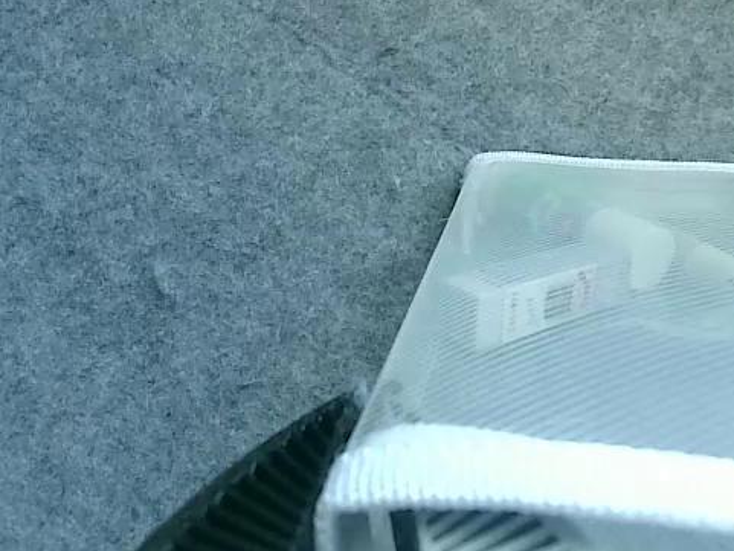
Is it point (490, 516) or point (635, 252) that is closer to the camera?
point (490, 516)

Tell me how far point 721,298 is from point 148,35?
0.807ft

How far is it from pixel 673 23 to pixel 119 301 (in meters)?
0.24

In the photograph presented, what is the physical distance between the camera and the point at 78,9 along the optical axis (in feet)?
0.98

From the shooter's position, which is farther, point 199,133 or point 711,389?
point 199,133

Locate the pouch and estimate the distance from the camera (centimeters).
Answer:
(635, 325), 24.2 centimeters

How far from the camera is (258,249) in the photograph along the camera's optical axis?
10.75 inches

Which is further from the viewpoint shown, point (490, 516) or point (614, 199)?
point (614, 199)

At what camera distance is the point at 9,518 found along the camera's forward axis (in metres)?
0.26

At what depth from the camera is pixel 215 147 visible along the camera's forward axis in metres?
0.28

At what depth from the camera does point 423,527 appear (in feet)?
0.31

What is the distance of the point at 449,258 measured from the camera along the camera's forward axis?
0.25m

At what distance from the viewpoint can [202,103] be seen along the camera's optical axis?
0.29 metres

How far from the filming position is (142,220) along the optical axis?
279 mm

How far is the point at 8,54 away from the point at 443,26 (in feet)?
0.59

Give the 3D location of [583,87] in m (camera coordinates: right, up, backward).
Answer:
(0.085, 0.074, -0.274)

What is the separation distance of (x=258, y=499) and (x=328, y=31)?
0.23m

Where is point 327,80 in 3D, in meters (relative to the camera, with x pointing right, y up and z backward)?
(-0.016, 0.079, -0.284)
